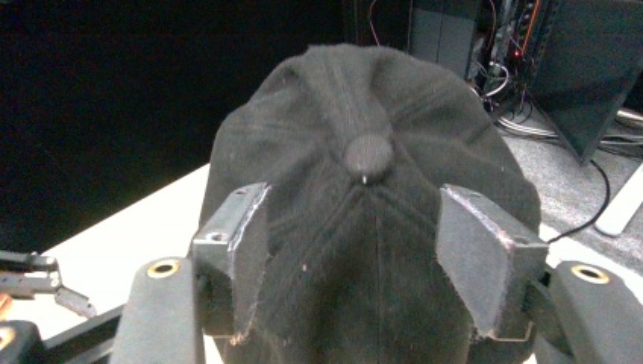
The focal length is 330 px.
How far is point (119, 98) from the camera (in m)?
0.99
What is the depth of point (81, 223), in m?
1.08
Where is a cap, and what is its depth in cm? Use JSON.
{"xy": [364, 188], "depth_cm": 13.0}
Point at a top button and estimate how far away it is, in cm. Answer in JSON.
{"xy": [367, 157], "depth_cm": 13.0}
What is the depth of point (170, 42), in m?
1.02
